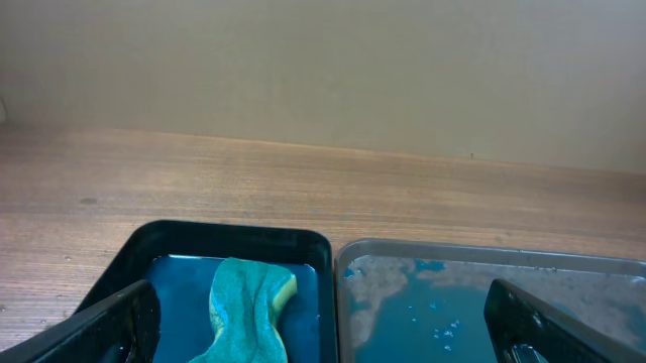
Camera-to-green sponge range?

About 27.5 cm from the camera.

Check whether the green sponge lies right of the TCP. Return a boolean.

False

